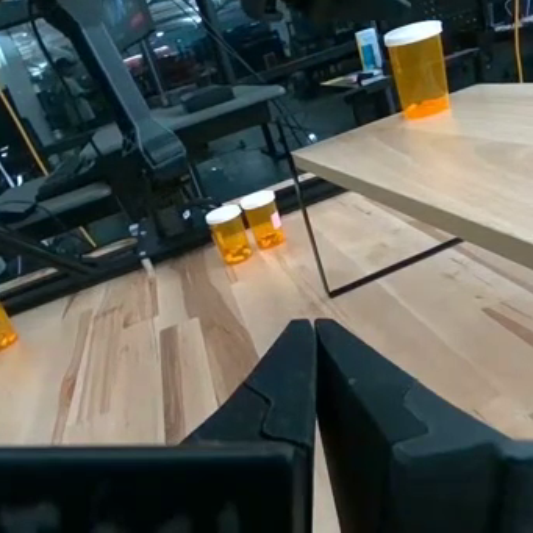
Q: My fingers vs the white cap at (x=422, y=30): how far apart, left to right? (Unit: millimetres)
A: right 109 mm
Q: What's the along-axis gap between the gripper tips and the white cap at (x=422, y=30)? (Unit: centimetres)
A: 34 cm
